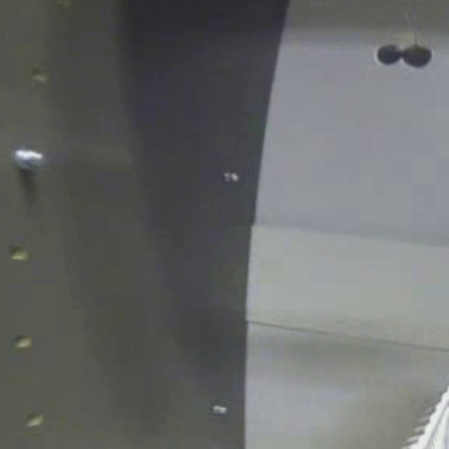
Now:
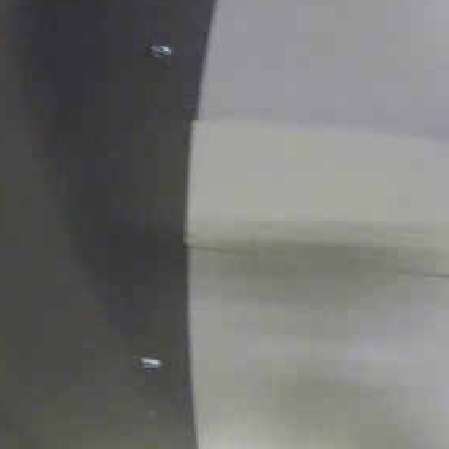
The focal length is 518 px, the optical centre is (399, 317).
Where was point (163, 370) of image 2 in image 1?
[228, 415]
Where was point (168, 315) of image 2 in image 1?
[232, 373]
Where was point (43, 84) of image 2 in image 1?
[153, 216]
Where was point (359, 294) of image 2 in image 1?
[378, 362]
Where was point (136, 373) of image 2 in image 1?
[209, 417]
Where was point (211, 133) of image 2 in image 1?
[265, 235]
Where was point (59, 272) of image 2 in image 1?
[162, 345]
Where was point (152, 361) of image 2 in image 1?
[220, 408]
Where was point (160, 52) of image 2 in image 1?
[230, 178]
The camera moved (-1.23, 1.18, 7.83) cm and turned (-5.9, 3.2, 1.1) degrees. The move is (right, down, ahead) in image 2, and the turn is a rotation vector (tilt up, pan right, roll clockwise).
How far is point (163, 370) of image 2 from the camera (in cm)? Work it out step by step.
Same point in image 1: (228, 415)
Lens distortion: too large to triangulate
Depth by eye ~ 24.1 cm
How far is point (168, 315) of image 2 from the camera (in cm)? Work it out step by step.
Same point in image 1: (232, 373)
Lens distortion: too large to triangulate
Depth by eye ~ 23.7 cm
